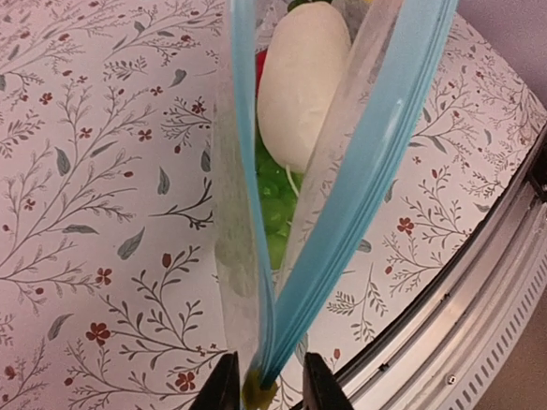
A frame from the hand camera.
Ranking pixel (31, 329) and pixel (157, 59) by depth, the farther comes out as pixel (157, 59).
The camera sees pixel (527, 153) at a depth of 380 mm.
The estimated depth of pixel (155, 203) from the camera is 255 mm.
The segment joining pixel (492, 142) and pixel (31, 329) has a length of 559 mm.
Ranking pixel (405, 215) and pixel (492, 142) by depth, the farther comes out as pixel (492, 142).
Judging by eye, pixel (183, 99) is 297 mm from the camera.
